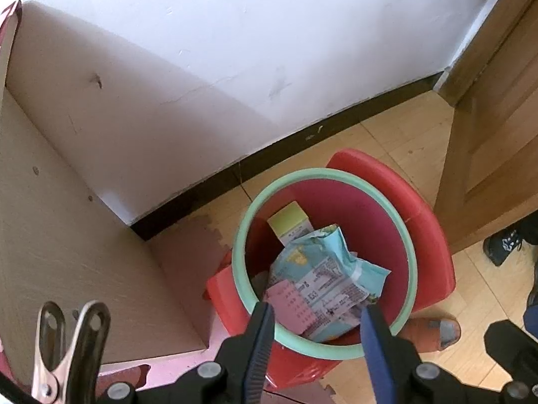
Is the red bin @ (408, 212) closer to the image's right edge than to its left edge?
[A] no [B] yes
B
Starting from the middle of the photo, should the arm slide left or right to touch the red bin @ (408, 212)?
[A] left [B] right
B
